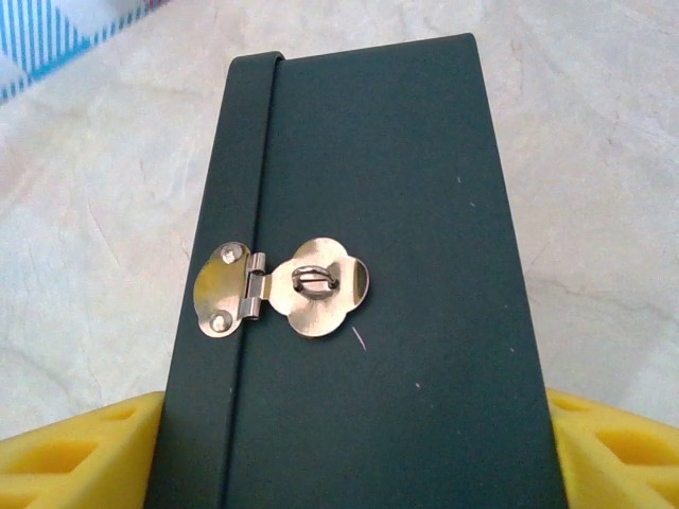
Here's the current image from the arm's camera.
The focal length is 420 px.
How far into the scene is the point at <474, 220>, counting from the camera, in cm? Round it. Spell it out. nine centimetres
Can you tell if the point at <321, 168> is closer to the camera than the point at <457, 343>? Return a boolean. false
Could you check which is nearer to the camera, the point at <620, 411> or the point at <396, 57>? the point at <620, 411>
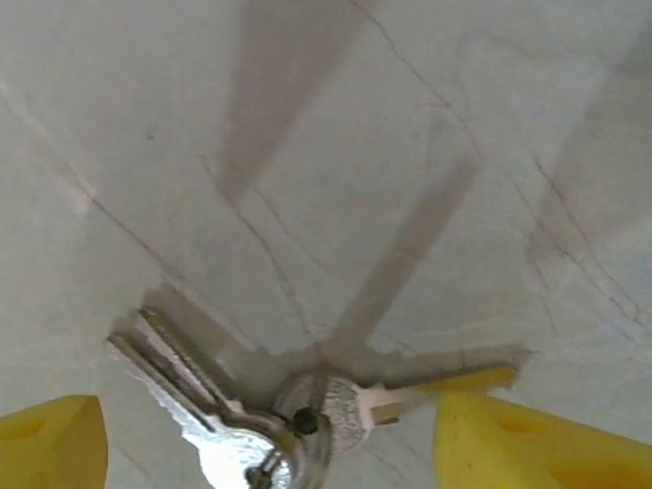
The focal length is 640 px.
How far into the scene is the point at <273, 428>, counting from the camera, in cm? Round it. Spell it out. eleven centimetres
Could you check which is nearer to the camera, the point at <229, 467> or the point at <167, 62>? the point at <167, 62>
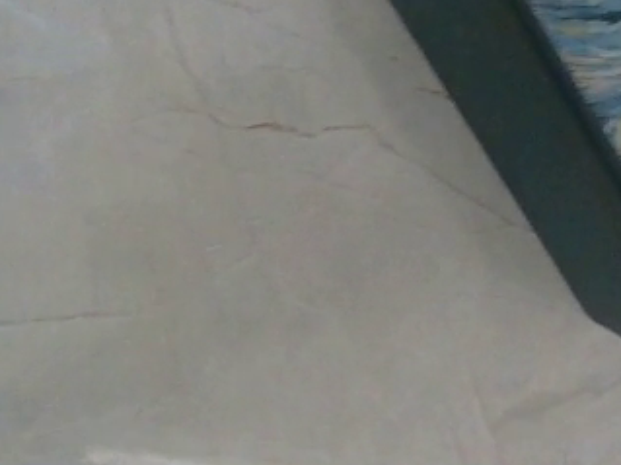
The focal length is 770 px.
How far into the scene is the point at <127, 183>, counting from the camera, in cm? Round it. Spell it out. eighteen centimetres
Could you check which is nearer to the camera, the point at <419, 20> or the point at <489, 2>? the point at <489, 2>
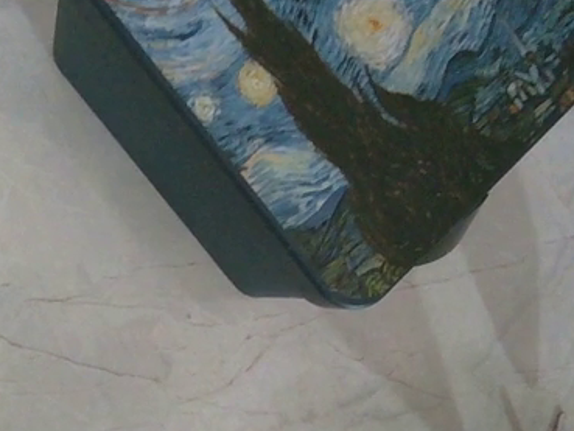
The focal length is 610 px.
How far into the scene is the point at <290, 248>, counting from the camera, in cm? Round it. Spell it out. sixteen centimetres
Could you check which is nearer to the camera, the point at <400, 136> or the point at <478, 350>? the point at <400, 136>
